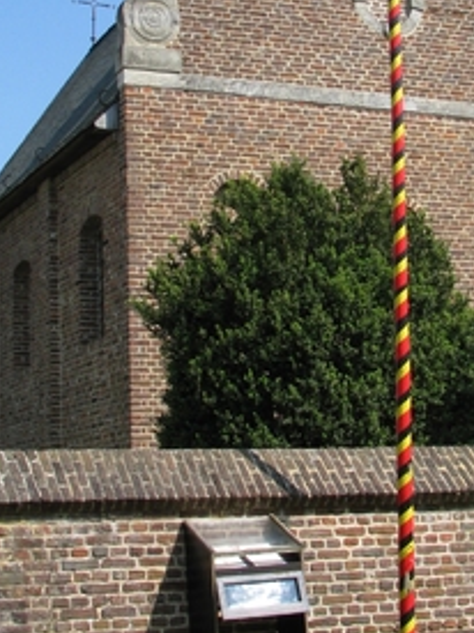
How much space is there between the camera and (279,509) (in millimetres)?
9457

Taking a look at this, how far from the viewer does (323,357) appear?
12.4m

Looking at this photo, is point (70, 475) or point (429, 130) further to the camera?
point (429, 130)

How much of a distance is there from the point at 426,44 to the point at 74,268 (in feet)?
18.3

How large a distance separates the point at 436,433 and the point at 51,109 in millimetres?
16214

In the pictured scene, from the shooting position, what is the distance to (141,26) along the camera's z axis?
55.6 feet

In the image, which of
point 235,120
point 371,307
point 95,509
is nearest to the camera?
point 95,509

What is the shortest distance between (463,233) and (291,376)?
660 cm

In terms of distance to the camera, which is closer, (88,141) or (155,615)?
(155,615)

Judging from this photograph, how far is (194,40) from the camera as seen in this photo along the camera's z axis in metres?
17.3

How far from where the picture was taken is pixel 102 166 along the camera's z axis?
17558 mm

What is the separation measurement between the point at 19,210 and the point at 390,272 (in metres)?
9.59

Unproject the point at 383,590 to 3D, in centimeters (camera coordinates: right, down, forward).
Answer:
(101, 188, 973)

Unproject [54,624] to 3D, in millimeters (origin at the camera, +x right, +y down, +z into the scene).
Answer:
(-1116, 1882, 8735)

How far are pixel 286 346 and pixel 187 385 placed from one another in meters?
1.07

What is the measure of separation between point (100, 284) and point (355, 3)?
503cm

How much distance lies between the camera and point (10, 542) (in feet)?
28.5

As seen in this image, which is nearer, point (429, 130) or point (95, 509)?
point (95, 509)

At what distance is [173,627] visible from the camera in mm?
9078

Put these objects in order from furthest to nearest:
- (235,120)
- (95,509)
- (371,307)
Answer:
(235,120) > (371,307) > (95,509)

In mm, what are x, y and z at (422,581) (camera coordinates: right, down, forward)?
(1301, 1853, 9883)

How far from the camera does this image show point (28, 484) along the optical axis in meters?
8.77

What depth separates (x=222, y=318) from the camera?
1294 centimetres
